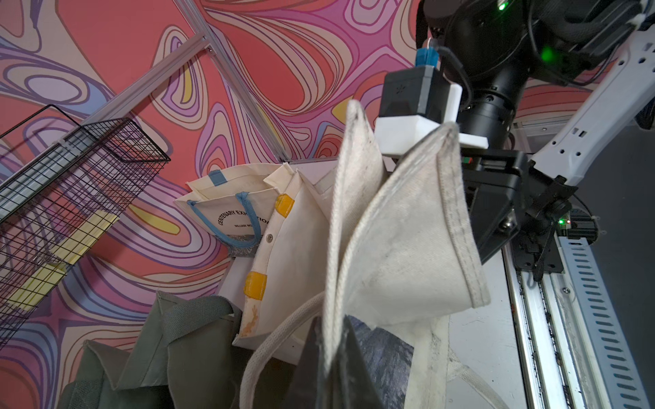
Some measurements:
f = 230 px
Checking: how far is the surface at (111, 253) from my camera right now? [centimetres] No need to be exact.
50 cm.
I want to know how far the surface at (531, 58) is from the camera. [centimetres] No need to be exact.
19 cm.
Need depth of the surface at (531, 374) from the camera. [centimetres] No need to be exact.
36 cm.
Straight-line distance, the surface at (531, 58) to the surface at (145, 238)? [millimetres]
744 mm.
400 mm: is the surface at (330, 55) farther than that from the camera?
Yes.
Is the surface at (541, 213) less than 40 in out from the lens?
Yes.
